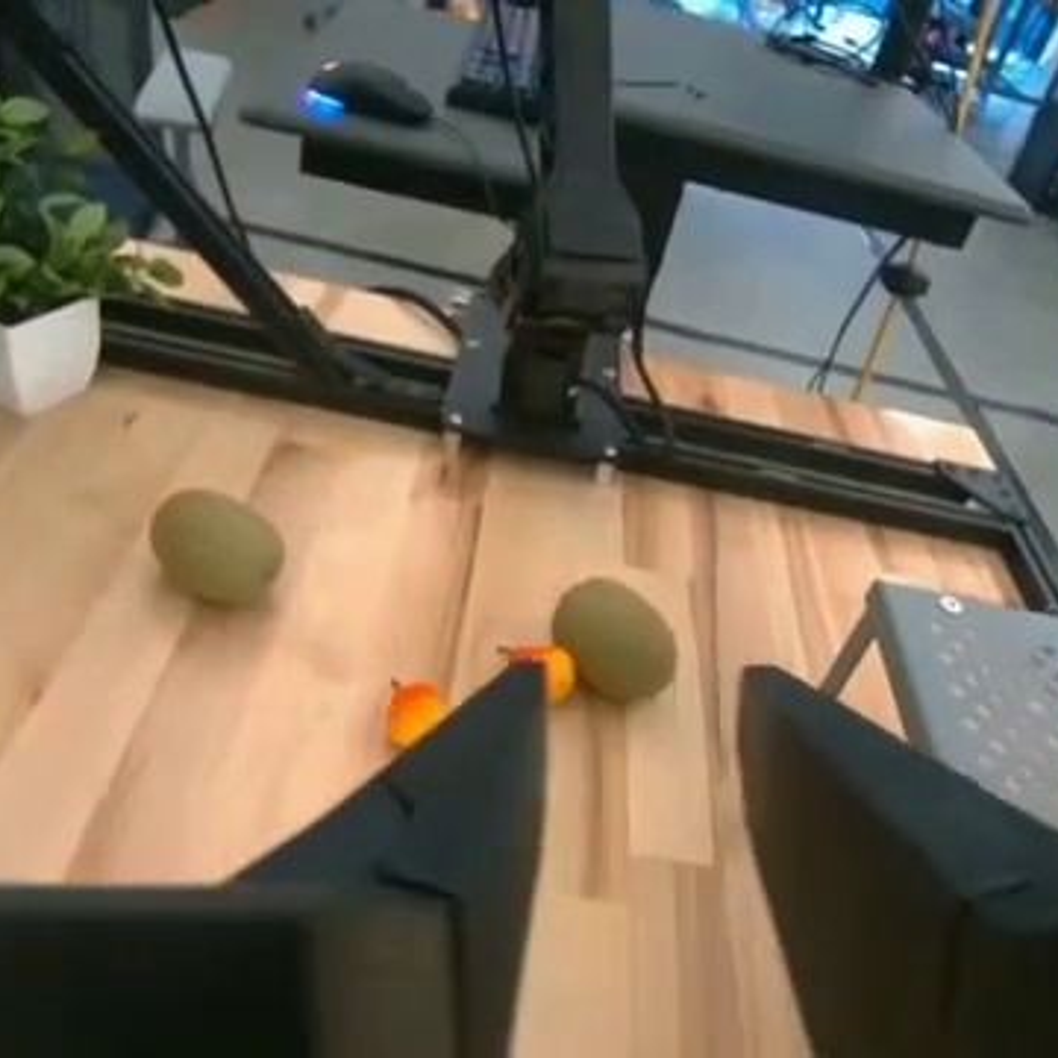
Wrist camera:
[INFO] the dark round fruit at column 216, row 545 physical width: 2.7 inches.
